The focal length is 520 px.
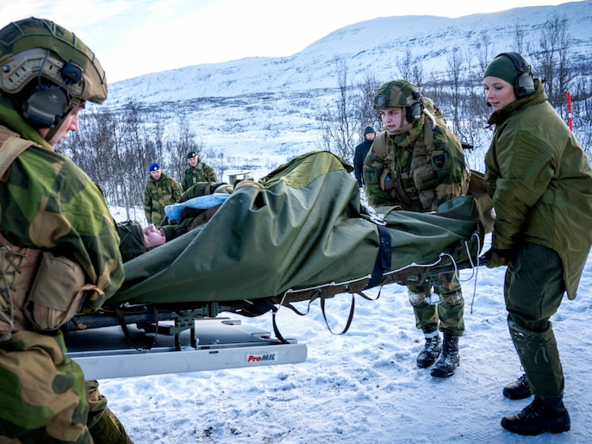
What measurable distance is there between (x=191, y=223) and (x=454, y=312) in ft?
8.53

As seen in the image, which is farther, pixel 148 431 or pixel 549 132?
pixel 148 431

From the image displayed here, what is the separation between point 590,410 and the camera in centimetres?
364

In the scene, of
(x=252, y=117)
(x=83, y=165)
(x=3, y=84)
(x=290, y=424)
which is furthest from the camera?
(x=252, y=117)

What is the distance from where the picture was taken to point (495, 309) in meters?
5.73

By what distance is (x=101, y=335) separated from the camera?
293cm

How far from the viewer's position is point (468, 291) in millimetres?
6170

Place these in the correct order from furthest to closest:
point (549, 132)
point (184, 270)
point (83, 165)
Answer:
point (83, 165) → point (549, 132) → point (184, 270)

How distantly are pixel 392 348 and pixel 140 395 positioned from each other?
2327mm

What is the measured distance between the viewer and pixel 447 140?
4.41 m

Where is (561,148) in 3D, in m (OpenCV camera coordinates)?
(1.64, -0.45, 3.26)

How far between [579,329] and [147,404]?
390 cm

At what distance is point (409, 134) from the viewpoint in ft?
14.7

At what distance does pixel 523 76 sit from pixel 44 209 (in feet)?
9.63

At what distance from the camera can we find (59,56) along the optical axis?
6.74ft

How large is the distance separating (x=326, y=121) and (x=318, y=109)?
9.61m

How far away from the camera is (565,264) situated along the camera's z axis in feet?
10.8

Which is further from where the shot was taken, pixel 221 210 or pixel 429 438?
pixel 429 438

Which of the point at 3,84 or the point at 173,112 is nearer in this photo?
the point at 3,84

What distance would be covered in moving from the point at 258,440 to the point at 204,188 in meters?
1.81

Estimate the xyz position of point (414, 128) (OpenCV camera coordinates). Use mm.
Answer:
(1000, -797, 4457)

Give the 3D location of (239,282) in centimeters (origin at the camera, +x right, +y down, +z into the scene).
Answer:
(-29, 31, 265)

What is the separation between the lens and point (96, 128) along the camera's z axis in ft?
99.0
